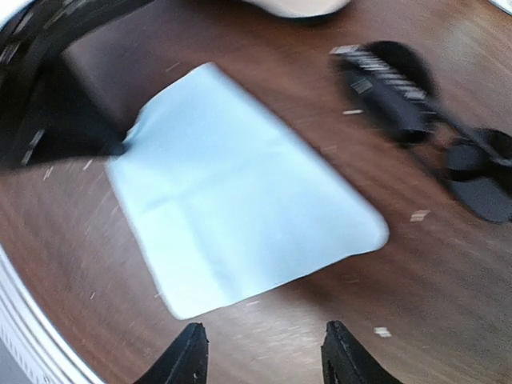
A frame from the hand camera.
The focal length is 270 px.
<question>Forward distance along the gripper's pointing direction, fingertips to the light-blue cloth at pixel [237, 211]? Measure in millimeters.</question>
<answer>68 mm</answer>
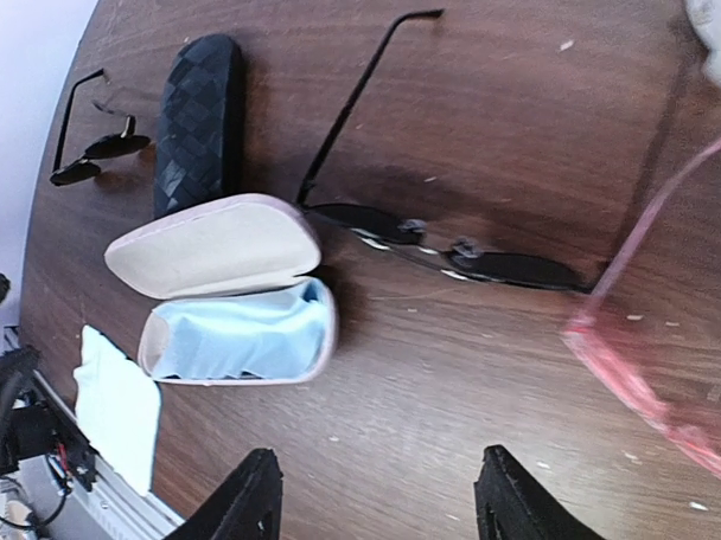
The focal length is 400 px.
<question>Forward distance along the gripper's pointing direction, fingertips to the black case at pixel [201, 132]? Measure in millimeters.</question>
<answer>187 mm</answer>
